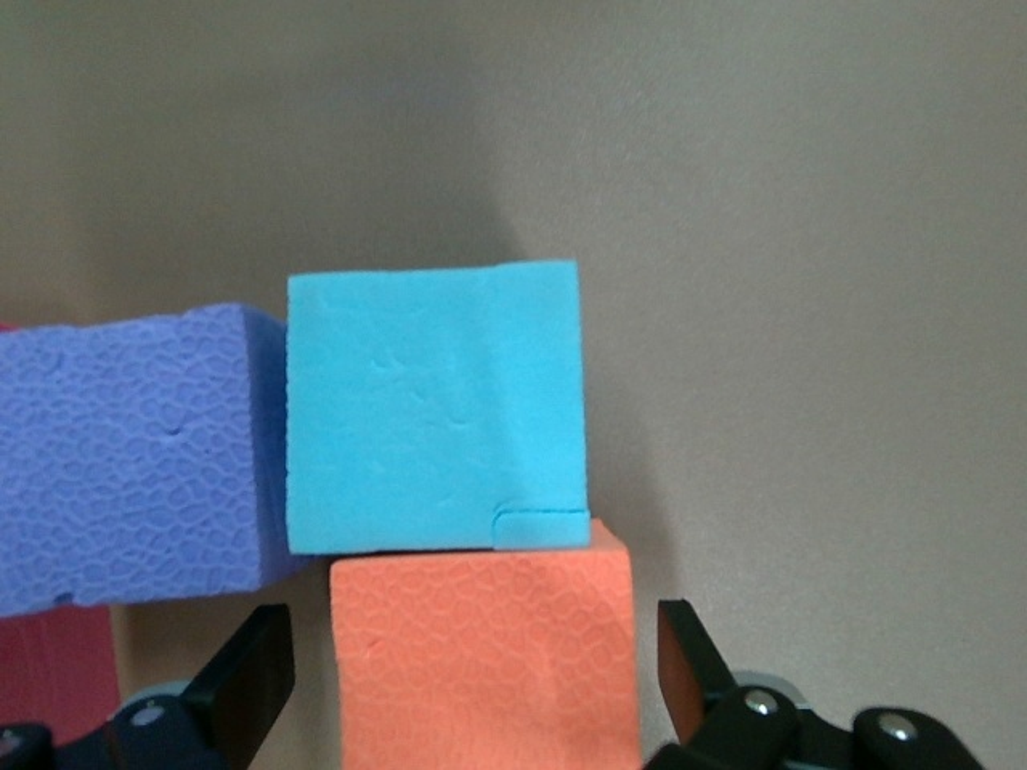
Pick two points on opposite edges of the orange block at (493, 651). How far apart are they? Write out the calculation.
Real size ≈ 5.6 cm
Opposite edges: (339, 660), (632, 644)
Size in the image = √((632 - 339)² + (660 - 644)²) = 293 px
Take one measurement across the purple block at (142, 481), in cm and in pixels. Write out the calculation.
Real size ≈ 5.8 cm
Opposite edges: (128, 321), (153, 599)
Size in the image = √((153 - 128)² + (599 - 321)²) = 279 px
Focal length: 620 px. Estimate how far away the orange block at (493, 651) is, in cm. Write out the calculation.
Distance from the camera = focal length × real size / size in the image = 620 × 5.6 / 293 = 11.8 cm
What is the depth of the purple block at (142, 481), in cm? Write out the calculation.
Distance from the camera = focal length × real size / size in the image = 620 × 5.8 / 279 = 12.9 cm
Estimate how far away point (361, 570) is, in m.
0.12
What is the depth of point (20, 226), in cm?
19.8
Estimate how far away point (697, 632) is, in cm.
13.0
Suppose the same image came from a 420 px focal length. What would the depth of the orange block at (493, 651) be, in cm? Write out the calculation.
Distance from the camera = focal length × real size / size in the image = 420 × 5.6 / 293 = 8.0 cm
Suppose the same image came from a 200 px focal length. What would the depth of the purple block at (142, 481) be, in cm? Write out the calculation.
Distance from the camera = focal length × real size / size in the image = 200 × 5.8 / 279 = 4.2 cm
